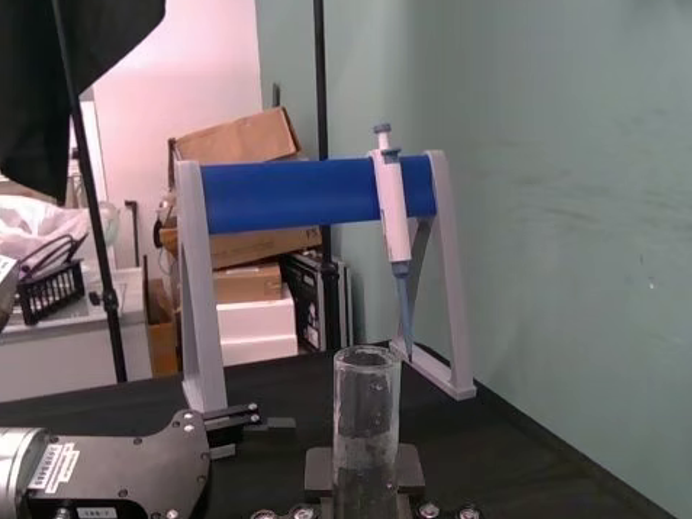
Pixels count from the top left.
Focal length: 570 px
**What's the z-distance of the spot at pixel (x=164, y=180) from the camera, in centimetres? Just the number.**
256.2

**How far off is the spot at pixel (x=567, y=403) from whoever took this picture, in centimetres? Just the number.**
96.6

**Can you tell how far the spot at pixel (x=588, y=286) is from the camera, in centimetres? Just the number.**
89.0

**At what distance from the camera does the spot at pixel (x=99, y=248) appear, in centimetres? Just the number.**
107.5

**Guess how far the spot at pixel (x=517, y=442) is from the lens. Measure in centimetres. Just the number.**
56.0

**Distance, the spot at pixel (x=685, y=283) to the spot at pixel (x=567, y=403), in centimetres? Just the number.**
32.1

